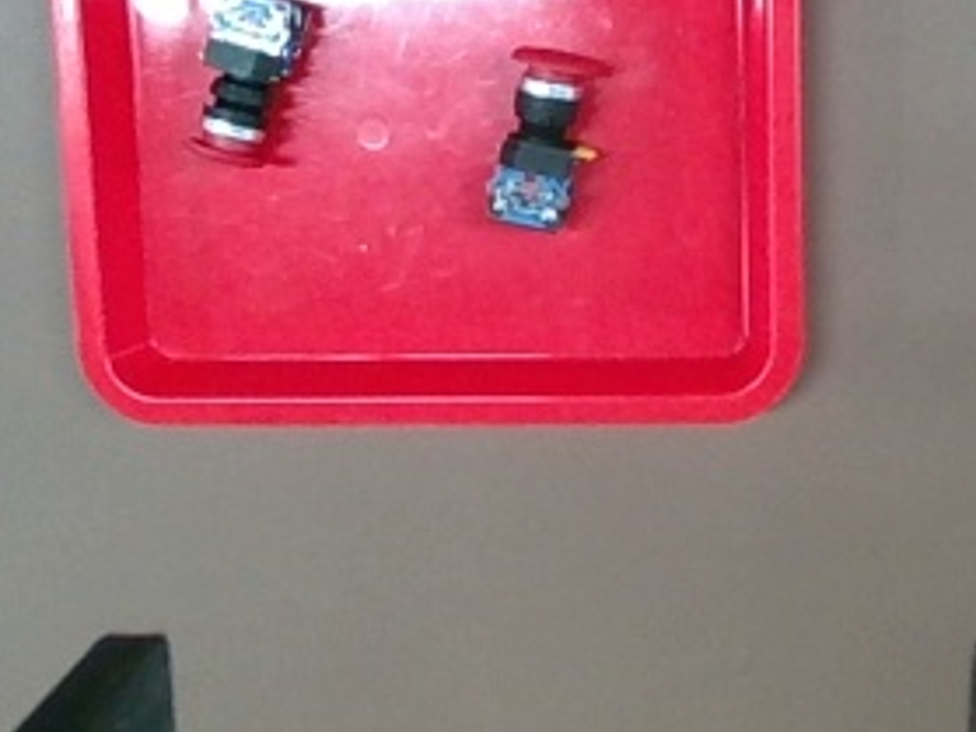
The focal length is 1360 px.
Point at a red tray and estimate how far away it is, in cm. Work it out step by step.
Pixel: (334, 281)
Edge pixels: (61, 138), (799, 117)
Span in pixels = √((799 - 61)² + (138 - 117)²) = 738 px
True span ≈ 33.5 cm
Distance = focal length × true span / span in pixels = 1360 × 33.5 / 738 = 61.7 cm
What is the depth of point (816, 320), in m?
0.634
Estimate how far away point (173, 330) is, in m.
0.650
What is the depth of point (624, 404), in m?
0.616
